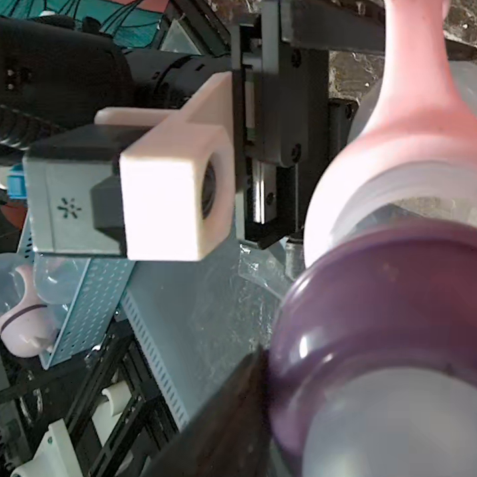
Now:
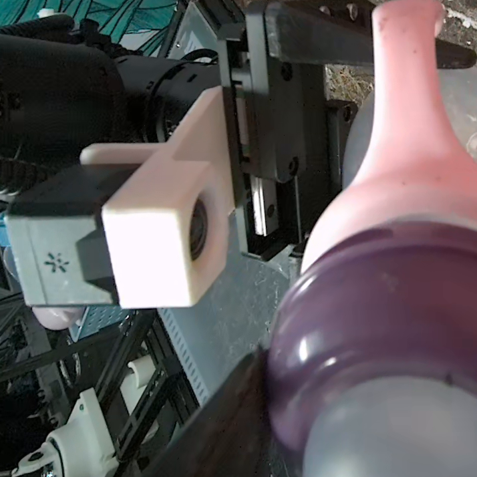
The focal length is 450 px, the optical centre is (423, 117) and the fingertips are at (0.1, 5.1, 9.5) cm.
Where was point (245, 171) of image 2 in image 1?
[248, 155]
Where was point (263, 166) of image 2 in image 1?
[267, 149]
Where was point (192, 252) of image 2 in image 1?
[203, 209]
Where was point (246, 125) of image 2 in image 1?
[253, 110]
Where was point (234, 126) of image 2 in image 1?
[240, 110]
